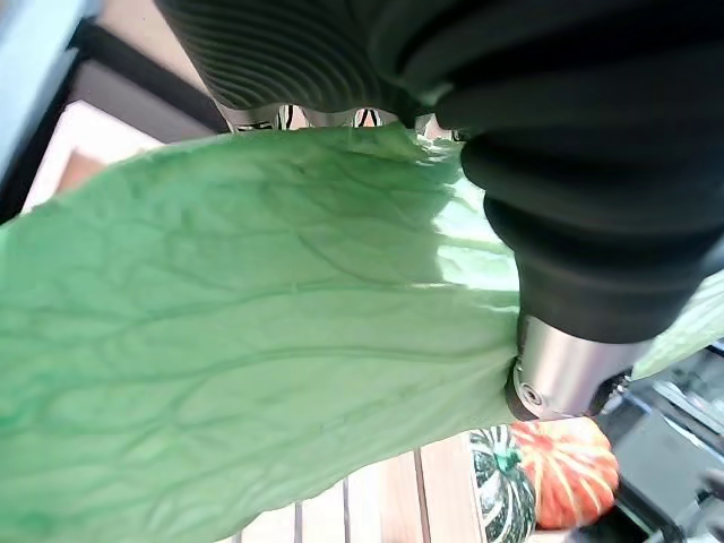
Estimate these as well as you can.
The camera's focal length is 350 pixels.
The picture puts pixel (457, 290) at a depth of 9.5 centimeters.
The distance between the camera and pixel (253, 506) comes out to 9.0 centimeters.
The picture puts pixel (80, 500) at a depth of 7.6 centimeters.
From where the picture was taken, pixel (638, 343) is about 7.0 centimeters away.
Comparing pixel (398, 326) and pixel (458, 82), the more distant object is pixel (398, 326).
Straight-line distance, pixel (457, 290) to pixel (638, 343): 4.0 centimeters.
